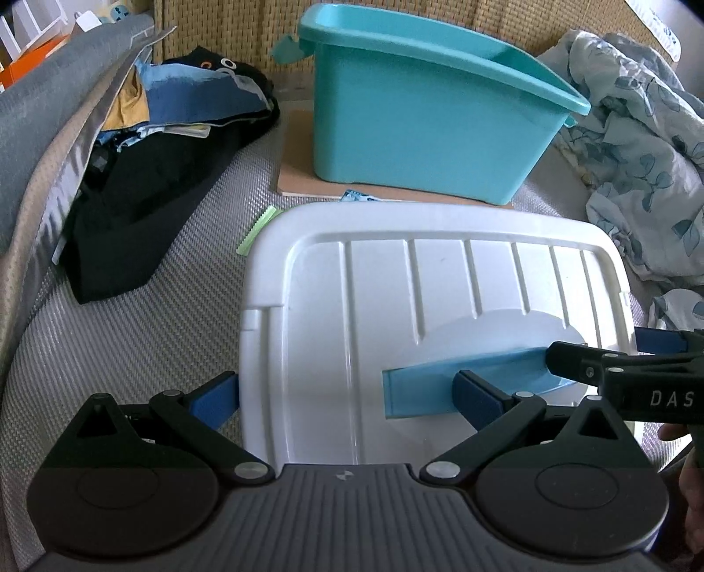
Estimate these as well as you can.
### What's the as-the-crow-flies distance from the tan board at column 299, row 175 to the teal tub at column 431, row 115, in millimetres? Format: JSON
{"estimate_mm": 137}

### what is distance between the light-blue handle strip at column 440, row 387 and the point at column 575, row 85
[millimetres] Format: JSON
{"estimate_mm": 496}

### Depth of the tan board at column 299, row 175 from the viewer, in millimetres? Format: JSON
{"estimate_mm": 299}

### distance camera the light-blue handle strip at column 440, row 387
[millimetres] Format: JSON
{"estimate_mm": 141}

